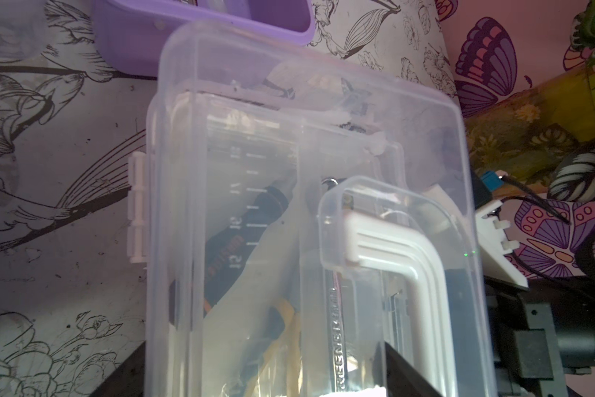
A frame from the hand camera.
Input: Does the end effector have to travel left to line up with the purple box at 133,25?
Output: Yes
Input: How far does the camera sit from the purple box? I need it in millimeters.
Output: 143mm
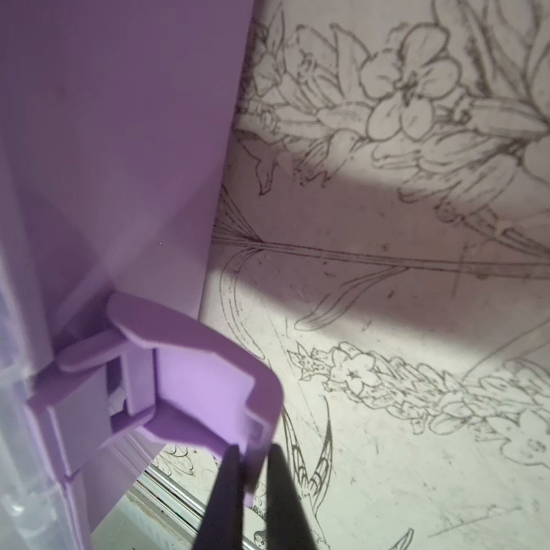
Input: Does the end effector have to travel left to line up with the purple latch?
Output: Yes
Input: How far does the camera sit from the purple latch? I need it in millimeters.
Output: 97mm
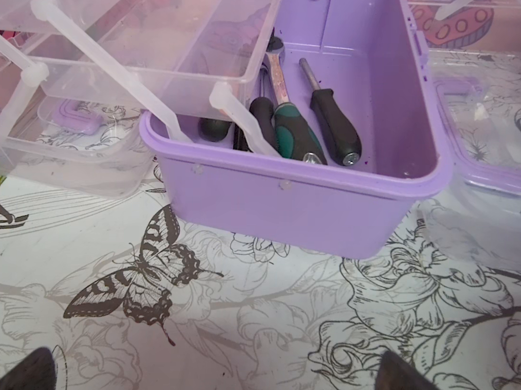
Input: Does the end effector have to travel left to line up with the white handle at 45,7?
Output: Yes
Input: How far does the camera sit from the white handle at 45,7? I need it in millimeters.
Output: 145mm
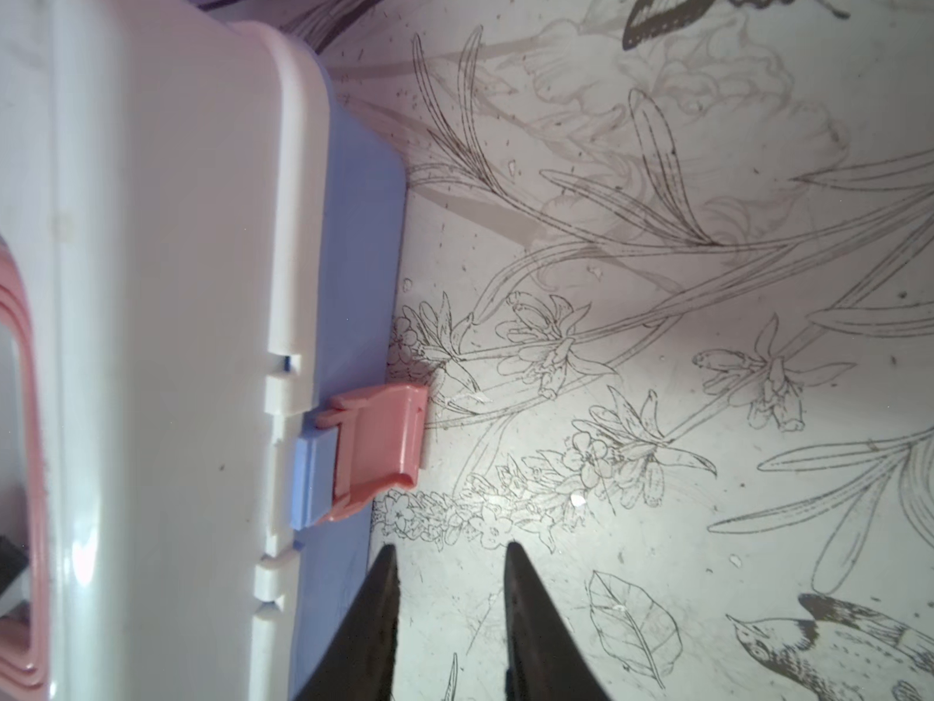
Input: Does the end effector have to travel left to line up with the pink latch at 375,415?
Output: Yes
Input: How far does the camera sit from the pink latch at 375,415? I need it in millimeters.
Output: 160mm
